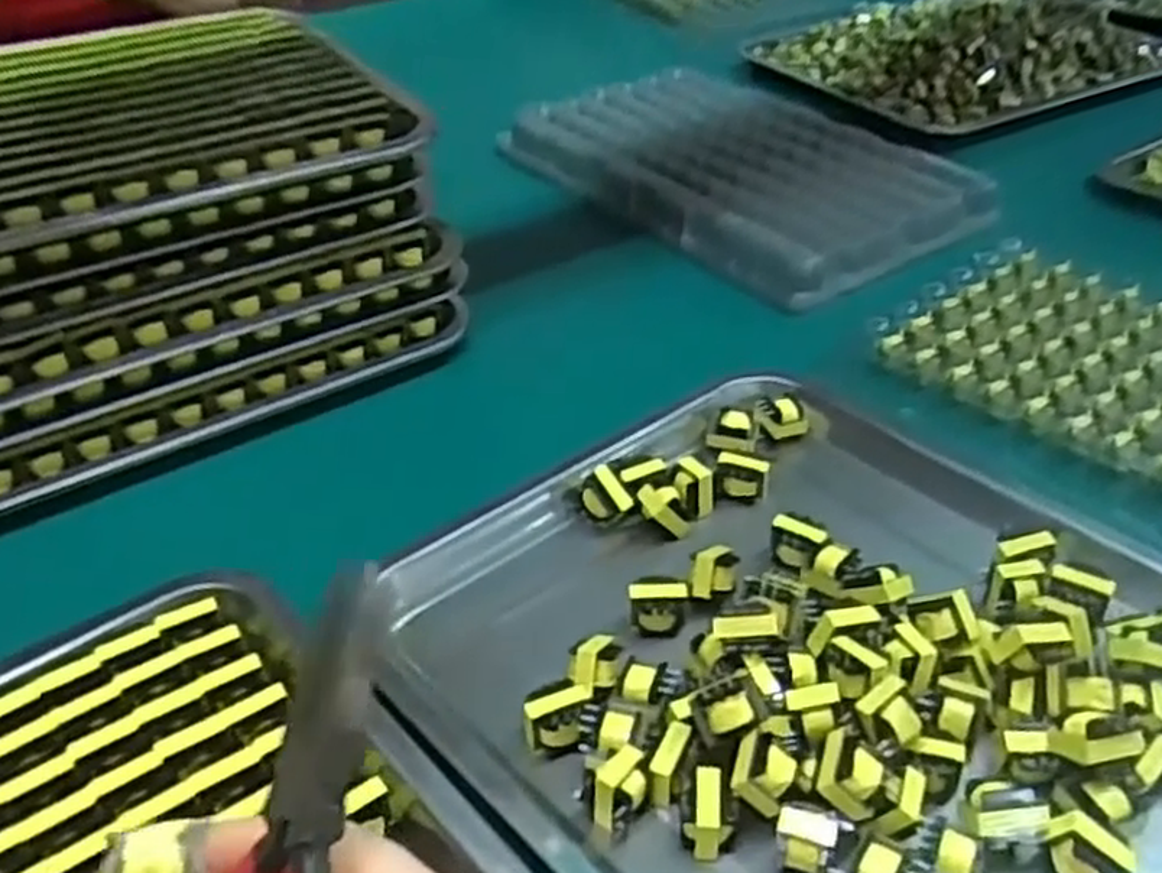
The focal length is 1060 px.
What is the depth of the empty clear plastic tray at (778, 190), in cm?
83.0
